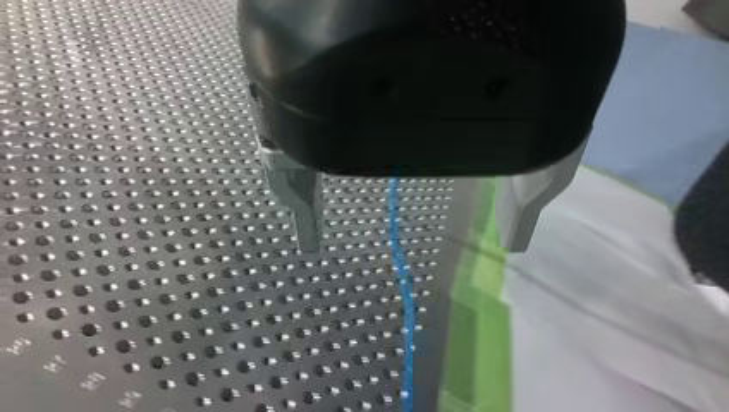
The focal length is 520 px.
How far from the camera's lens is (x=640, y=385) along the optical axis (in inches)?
16.67

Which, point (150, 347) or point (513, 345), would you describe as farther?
point (513, 345)

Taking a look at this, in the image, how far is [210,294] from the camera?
329 millimetres

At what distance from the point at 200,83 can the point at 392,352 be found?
13.74 inches

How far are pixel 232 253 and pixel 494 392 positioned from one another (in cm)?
19.9

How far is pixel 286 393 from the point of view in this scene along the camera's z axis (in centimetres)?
28.8

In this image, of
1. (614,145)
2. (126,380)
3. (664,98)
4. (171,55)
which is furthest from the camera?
(664,98)

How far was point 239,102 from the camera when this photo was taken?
0.53m

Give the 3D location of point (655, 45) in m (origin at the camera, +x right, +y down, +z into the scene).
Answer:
(0.582, -0.361, 1.068)

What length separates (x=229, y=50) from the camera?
618 millimetres

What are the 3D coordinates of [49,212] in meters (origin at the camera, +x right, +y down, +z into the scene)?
(-0.201, -0.006, 0.327)

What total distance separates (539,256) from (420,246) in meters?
0.14

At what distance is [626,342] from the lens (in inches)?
18.48

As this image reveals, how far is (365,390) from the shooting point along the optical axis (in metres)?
0.31

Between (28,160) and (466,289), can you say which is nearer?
(28,160)

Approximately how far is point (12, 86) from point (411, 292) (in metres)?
0.35

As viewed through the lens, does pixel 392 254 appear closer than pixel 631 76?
Yes

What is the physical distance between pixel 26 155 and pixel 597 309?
0.48 m

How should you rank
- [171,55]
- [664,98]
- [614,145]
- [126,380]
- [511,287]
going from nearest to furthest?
1. [126,380]
2. [511,287]
3. [171,55]
4. [614,145]
5. [664,98]

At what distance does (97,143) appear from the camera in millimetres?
397

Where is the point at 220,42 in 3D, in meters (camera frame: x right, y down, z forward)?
(-0.180, -0.217, 0.631)

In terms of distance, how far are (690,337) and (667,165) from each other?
48.1cm

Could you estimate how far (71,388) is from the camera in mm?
248
